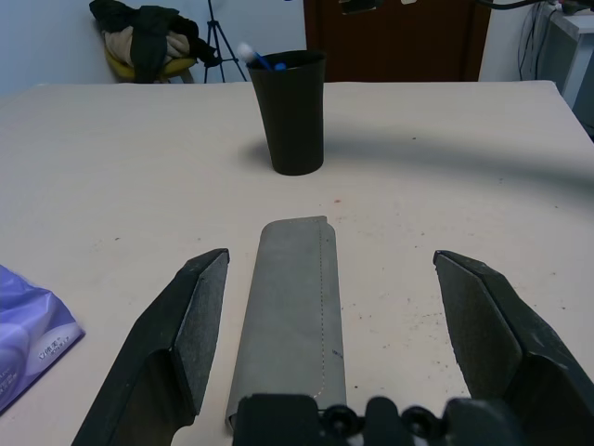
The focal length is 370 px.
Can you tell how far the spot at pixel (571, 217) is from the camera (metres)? 0.295 metres
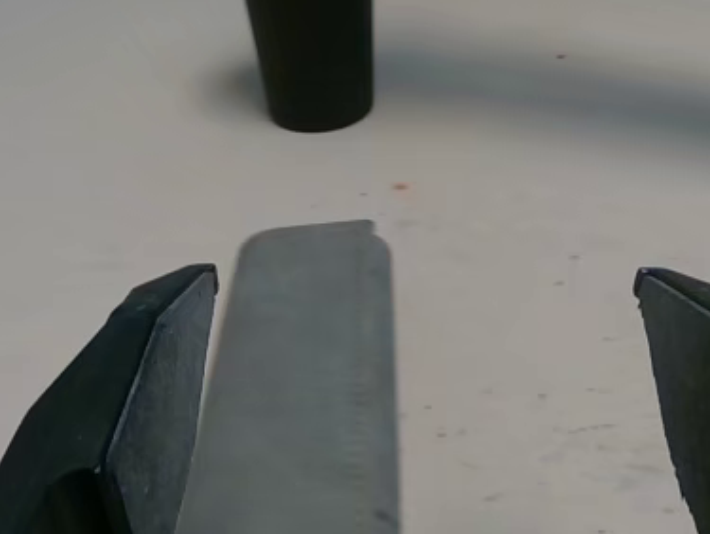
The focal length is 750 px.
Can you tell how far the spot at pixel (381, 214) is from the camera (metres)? 0.330 metres
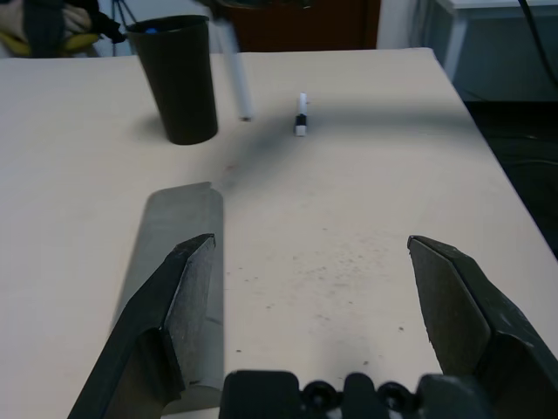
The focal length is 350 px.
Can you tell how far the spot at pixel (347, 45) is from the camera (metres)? 1.915 metres
